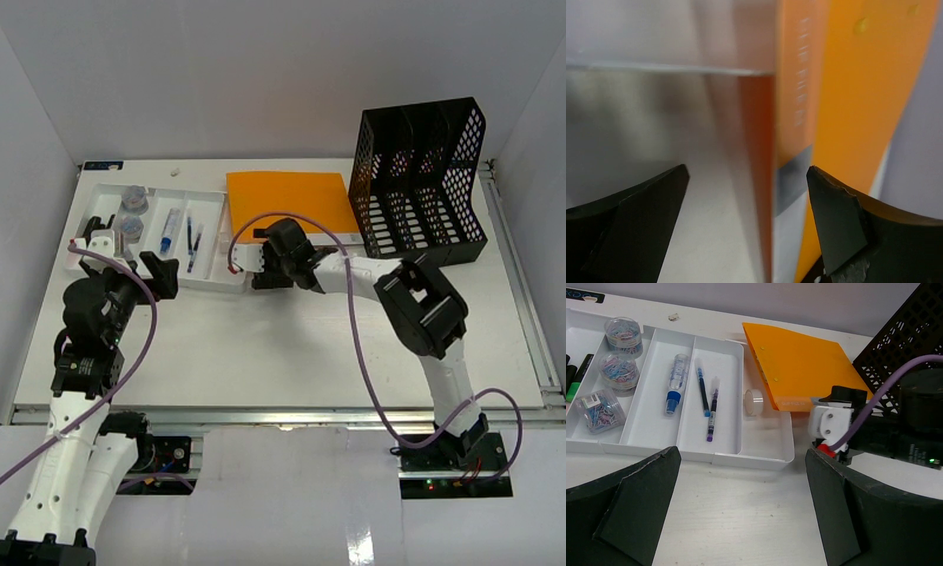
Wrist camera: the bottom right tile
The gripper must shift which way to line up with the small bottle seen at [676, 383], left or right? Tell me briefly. Confirmed: left.
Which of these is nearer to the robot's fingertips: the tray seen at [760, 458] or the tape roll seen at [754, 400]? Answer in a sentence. The tray sits closer.
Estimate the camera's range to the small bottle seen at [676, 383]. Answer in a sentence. That's 41.5 cm.
